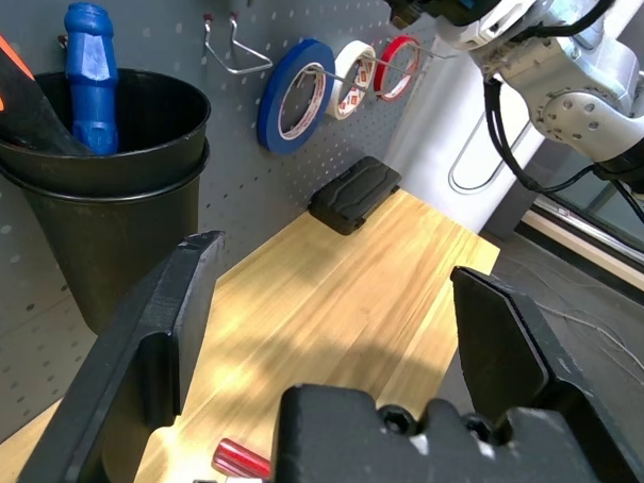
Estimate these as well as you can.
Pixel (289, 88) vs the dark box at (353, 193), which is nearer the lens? Pixel (289, 88) is in front.
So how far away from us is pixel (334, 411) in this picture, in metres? Roughly 0.062 m.
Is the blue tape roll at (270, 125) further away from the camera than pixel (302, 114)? no
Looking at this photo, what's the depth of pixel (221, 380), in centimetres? The depth is 42.9 cm.
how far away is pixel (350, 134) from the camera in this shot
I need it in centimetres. I'd say 63.2 cm.
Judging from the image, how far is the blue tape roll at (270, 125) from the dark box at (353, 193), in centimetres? Around 31.1 cm.
